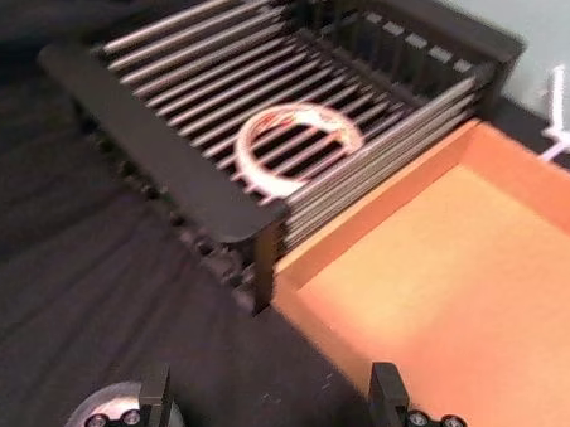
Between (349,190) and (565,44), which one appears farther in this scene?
(565,44)

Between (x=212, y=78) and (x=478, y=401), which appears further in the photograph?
(x=212, y=78)

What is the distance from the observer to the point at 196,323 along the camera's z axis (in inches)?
11.72

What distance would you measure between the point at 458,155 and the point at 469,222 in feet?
0.181

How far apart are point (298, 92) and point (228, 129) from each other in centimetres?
7.7

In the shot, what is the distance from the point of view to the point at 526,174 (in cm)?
35.8

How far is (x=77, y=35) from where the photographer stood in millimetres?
502

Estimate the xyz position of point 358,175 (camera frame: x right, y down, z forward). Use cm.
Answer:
(4.2, -2.2, 29.3)

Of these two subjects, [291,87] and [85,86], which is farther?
[291,87]

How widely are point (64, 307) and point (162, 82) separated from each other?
0.202m

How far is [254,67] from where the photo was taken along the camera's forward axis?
448 mm

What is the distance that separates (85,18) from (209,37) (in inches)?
7.33

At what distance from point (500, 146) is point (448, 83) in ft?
0.213

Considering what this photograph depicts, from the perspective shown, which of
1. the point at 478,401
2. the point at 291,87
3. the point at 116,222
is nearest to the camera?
the point at 478,401

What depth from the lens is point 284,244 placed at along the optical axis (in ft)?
0.897

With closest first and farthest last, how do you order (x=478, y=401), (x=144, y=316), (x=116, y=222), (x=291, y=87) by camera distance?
(x=478, y=401)
(x=144, y=316)
(x=116, y=222)
(x=291, y=87)

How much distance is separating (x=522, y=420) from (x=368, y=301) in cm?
10.3

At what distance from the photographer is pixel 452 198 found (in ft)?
1.218

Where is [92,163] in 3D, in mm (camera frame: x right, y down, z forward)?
(-151, -40, 383)

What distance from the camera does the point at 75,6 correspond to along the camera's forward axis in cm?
54.0

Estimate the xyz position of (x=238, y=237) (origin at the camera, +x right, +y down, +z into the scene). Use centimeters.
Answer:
(-2.2, 1.1, 23.2)

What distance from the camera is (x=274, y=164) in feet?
1.251

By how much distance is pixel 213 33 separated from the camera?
43.0cm
